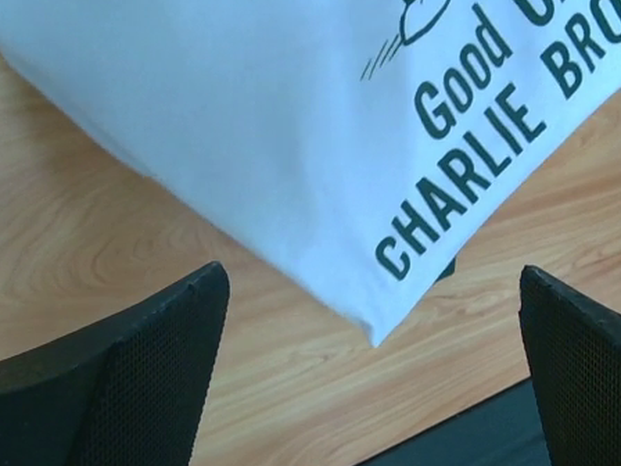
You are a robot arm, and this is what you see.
> So is the cloth at (x=345, y=114) left of the fingers, or right of them?
Left, as far as I can tell.
> Along the gripper's forward direction, how far do the fingertips have left to the cloth at (x=345, y=114)?
The cloth at (x=345, y=114): 7.8 cm.
